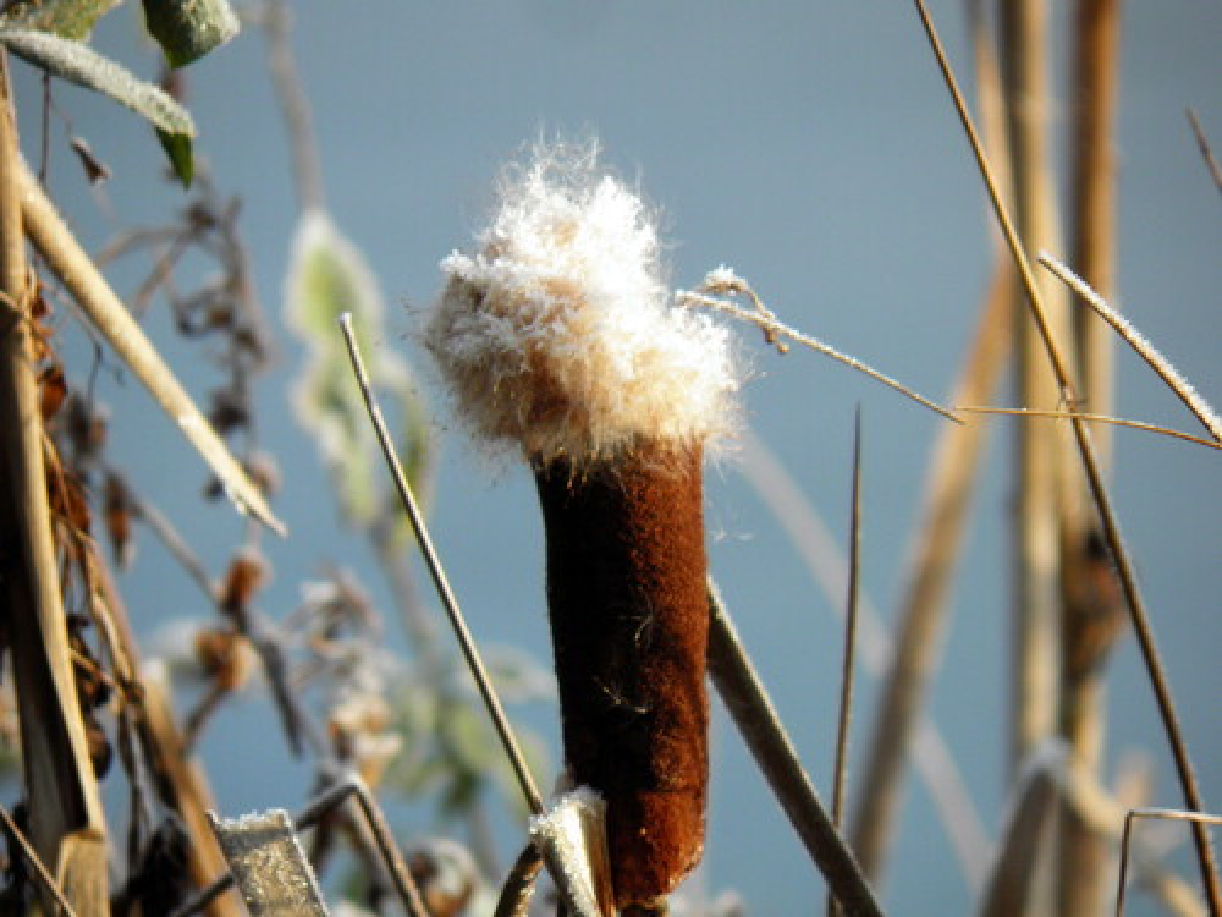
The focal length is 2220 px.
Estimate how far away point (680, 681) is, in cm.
35.3
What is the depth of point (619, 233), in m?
0.36
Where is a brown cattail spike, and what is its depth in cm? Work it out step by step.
Location: (634, 651)
Endpoints: (619, 460), (653, 901)
Span in pixels = sqrt((653 - 619)^2 + (901 - 460)^2) = 442 px
True span ≈ 7.0 cm
Depth = focal length * true span / span in pixels = 2220 * 7.0 / 442 = 35.2 cm
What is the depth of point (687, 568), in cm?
35.0
